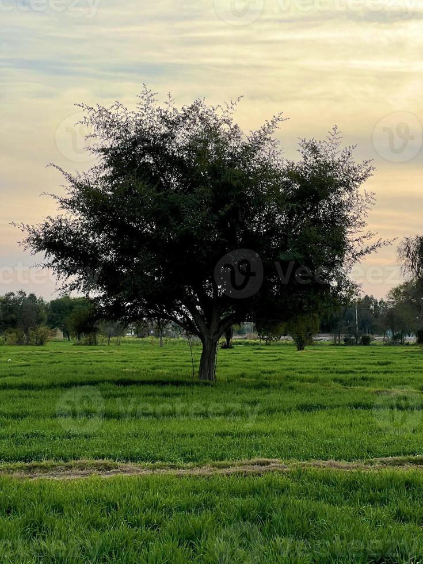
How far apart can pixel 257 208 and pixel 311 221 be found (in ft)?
10.3

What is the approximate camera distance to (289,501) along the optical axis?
7270 mm

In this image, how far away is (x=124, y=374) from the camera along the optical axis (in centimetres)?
2817

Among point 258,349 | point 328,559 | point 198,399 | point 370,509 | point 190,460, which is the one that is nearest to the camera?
point 328,559

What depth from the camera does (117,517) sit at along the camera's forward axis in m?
6.80

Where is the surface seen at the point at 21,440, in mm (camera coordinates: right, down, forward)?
(-3919, 3272, 11719)

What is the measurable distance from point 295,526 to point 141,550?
1807mm

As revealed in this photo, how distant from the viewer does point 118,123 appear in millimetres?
25344

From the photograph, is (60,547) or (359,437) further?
(359,437)

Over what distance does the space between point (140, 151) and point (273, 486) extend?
64.8ft

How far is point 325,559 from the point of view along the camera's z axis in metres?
5.73

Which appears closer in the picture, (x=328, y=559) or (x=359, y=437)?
(x=328, y=559)

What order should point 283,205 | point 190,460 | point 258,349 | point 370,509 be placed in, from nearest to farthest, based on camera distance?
point 370,509, point 190,460, point 283,205, point 258,349

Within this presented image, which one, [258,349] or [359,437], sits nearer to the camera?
[359,437]

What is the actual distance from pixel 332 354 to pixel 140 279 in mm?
38700

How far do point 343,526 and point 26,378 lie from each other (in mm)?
21883

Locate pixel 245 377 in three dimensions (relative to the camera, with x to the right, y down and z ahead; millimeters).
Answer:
(1789, 5018, 29922)

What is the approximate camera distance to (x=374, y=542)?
6.02m

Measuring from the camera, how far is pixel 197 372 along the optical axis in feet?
103

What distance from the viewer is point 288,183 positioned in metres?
25.2

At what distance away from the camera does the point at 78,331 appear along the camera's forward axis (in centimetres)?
2839

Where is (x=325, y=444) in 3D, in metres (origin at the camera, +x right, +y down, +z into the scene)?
(2.24, 3.20, 11.16)

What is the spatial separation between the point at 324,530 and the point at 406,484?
2.46 meters
